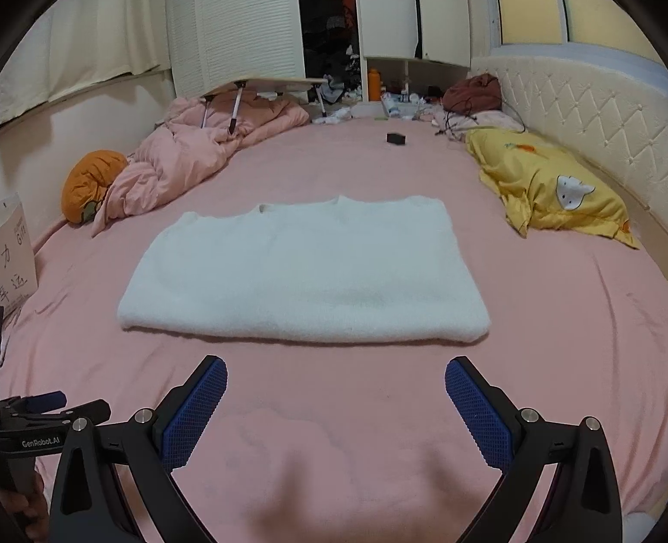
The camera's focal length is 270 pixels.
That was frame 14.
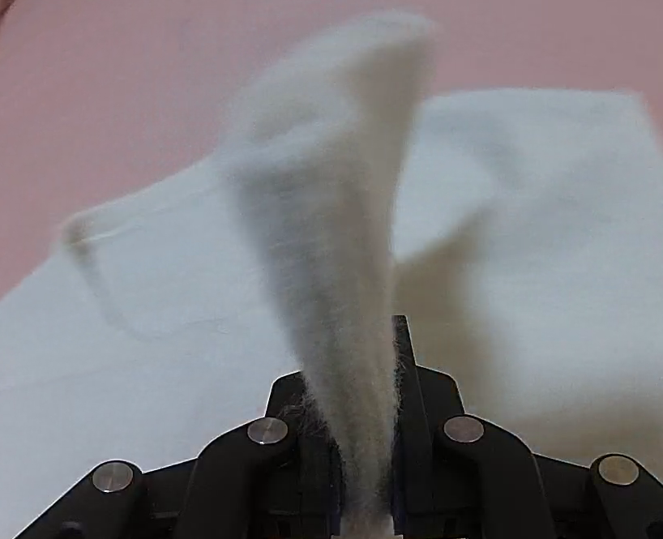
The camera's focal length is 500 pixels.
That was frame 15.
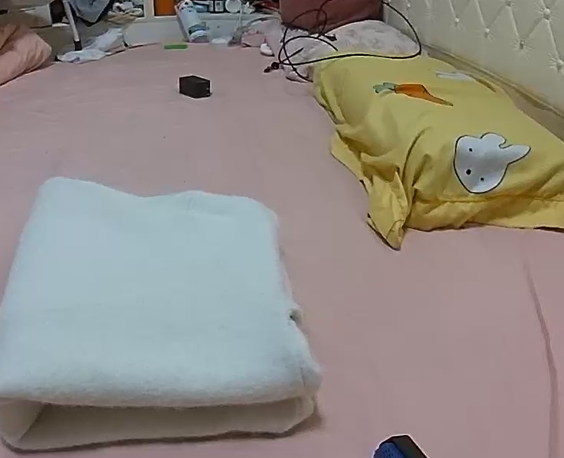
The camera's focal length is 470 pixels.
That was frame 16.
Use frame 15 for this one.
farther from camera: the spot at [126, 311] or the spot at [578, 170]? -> In terms of distance to the camera, between the spot at [126, 311] and the spot at [578, 170] the larger belongs to the spot at [126, 311].
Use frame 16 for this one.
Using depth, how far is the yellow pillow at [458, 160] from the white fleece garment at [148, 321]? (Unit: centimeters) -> A straight line from the yellow pillow at [458, 160] to the white fleece garment at [148, 321] would be 42.2 cm long.
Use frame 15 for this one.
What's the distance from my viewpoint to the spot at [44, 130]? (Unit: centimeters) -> The camera sees the spot at [44, 130] at a depth of 37.7 cm.
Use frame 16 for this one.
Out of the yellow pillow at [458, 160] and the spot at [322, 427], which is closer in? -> Between the yellow pillow at [458, 160] and the spot at [322, 427], the one closer to the camera is the spot at [322, 427].
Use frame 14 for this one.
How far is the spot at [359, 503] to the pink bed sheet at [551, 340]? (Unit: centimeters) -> distance from the spot at [359, 503] to the pink bed sheet at [551, 340] is roughly 27.3 cm
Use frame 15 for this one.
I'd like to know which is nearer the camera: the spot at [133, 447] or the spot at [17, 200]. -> Comparing the spot at [133, 447] and the spot at [17, 200], the smaller distance from the camera belongs to the spot at [133, 447].
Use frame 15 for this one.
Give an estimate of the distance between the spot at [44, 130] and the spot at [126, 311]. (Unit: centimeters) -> Going straight from the spot at [44, 130] to the spot at [126, 311] covers 24.1 cm.
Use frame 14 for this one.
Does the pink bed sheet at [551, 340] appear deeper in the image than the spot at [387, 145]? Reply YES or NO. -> NO.
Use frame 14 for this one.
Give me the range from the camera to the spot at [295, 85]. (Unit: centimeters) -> Relative to the camera, the spot at [295, 85] sits at a depth of 110.6 cm.
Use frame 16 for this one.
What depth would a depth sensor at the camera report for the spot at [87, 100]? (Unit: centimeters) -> The spot at [87, 100] is at a depth of 92.1 cm.
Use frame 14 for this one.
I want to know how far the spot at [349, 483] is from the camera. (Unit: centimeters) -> The camera is separated from the spot at [349, 483] by 15.9 cm.
